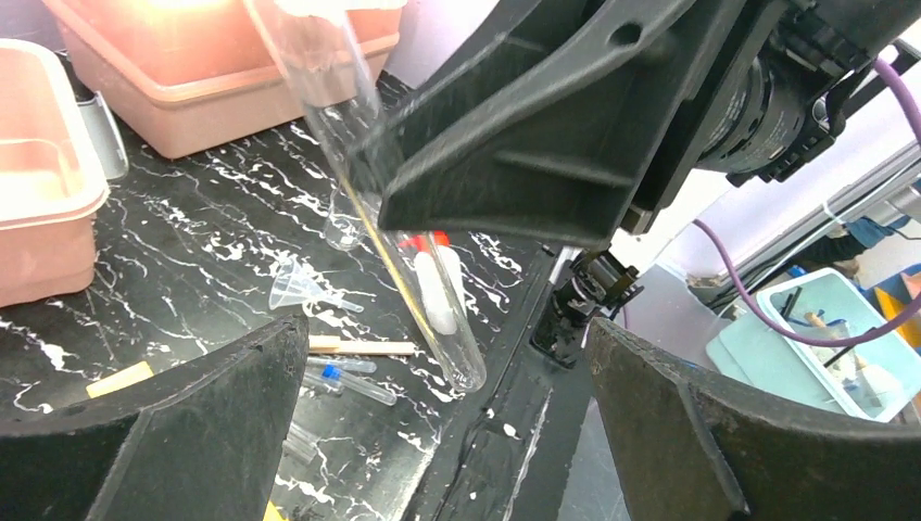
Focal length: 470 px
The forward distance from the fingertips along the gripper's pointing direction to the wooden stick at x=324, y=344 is eighteen centimetres.
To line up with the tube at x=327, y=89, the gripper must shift left.
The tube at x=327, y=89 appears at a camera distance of ten centimetres.
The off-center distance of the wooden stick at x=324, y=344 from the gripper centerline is fourteen centimetres left.
